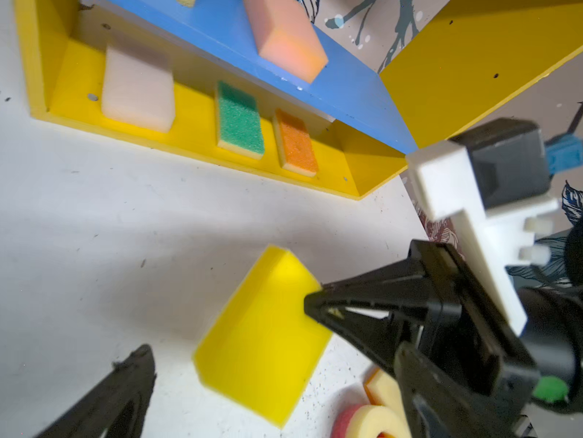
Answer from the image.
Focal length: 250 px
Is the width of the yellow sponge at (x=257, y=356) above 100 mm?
Nope
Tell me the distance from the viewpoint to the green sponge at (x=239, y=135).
Approx. 348 mm
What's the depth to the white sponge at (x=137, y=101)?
Approx. 268 mm
